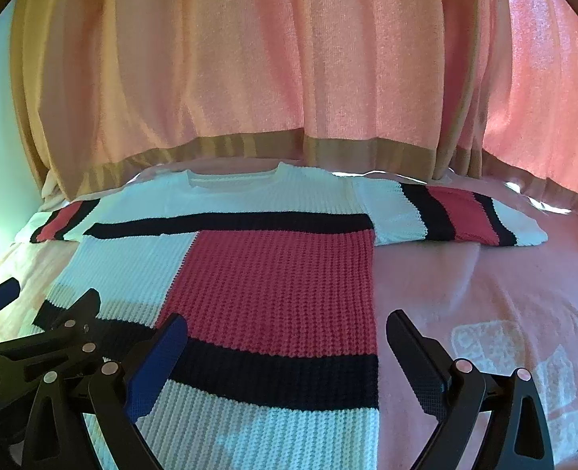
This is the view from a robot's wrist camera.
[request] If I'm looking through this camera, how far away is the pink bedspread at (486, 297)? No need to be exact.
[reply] Maybe 0.21 metres.
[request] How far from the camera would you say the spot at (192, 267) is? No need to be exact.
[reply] Estimated at 0.25 metres.
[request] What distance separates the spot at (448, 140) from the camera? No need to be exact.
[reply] Approximately 0.39 metres.
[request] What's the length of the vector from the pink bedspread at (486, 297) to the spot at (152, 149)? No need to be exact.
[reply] Roughly 0.62 metres in a straight line.
